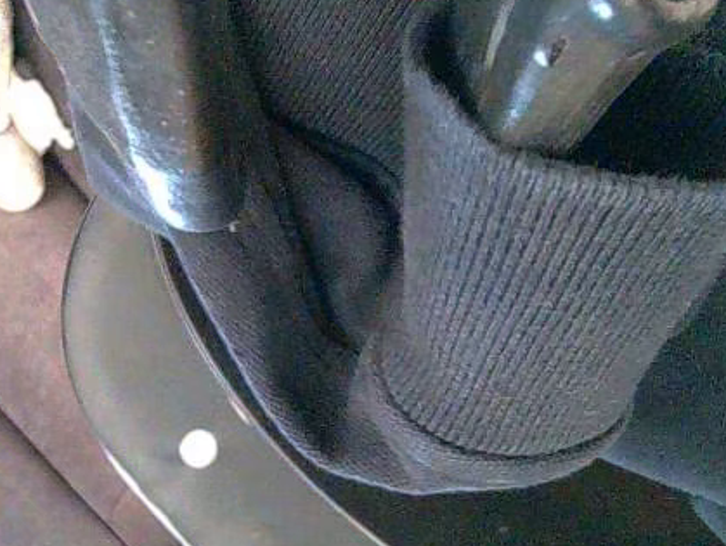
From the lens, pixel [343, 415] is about 5in away.
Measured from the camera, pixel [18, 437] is 29in away.
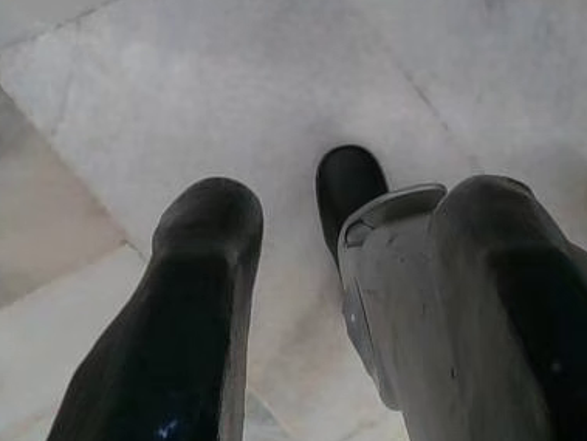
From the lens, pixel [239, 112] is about 24in away.
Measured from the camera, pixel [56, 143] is 24in away.
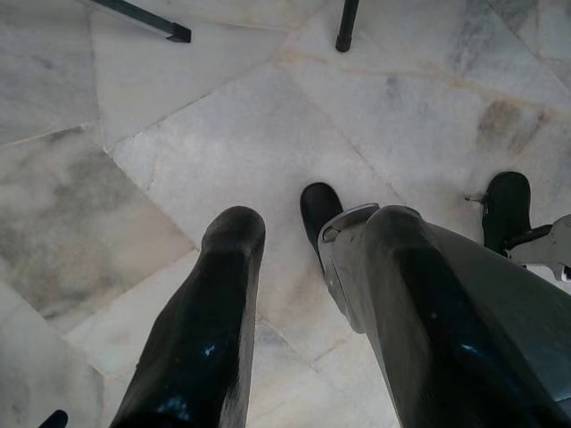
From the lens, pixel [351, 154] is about 24in away.
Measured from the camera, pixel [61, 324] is 25in away.
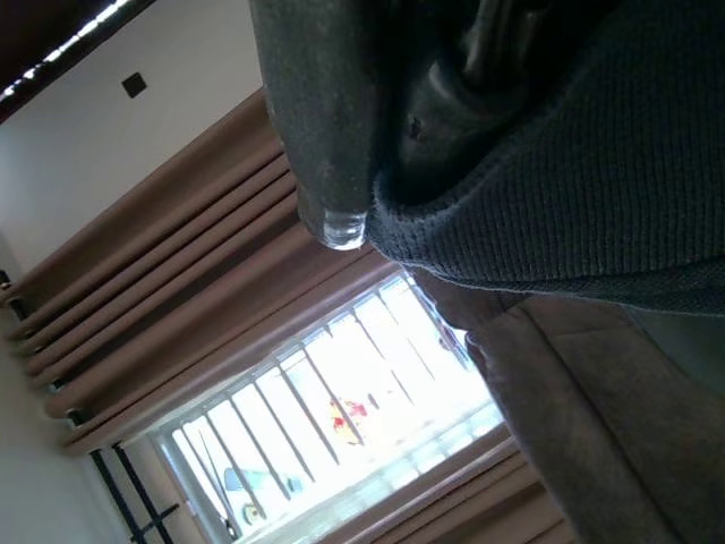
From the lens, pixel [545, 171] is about 2in away.
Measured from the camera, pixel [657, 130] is 2in away.
